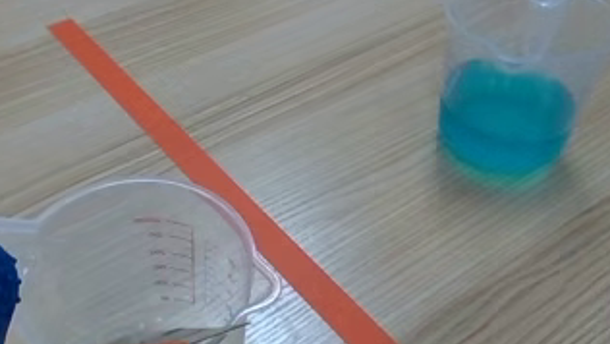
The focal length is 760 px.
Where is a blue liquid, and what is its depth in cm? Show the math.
Position in the image: (506, 122)
Edge pixels: (440, 105), (568, 136)
Size in pixels = sqrt((568 - 440)^2 + (136 - 105)^2) = 132 px
Actual size: about 7.4 cm
Depth = focal length * actual size / size in pixels = 760 * 7.4 / 132 = 42.6 cm
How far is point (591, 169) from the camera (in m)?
0.455
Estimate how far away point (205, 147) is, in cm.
45.7
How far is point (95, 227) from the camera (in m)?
0.321
